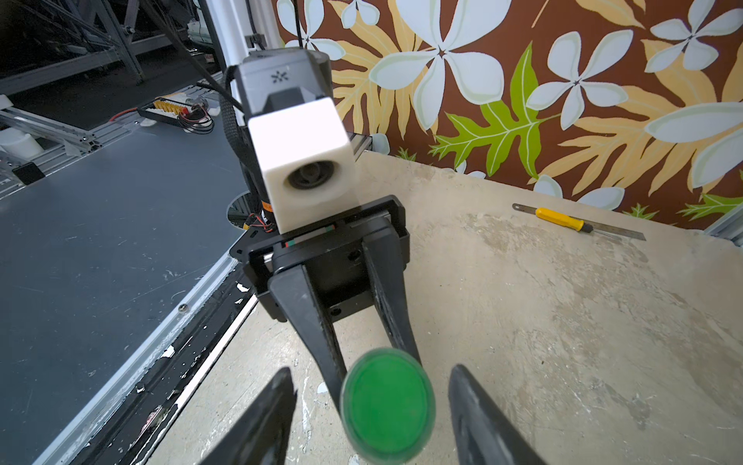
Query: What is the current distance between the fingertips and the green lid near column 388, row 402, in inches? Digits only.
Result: 0.3
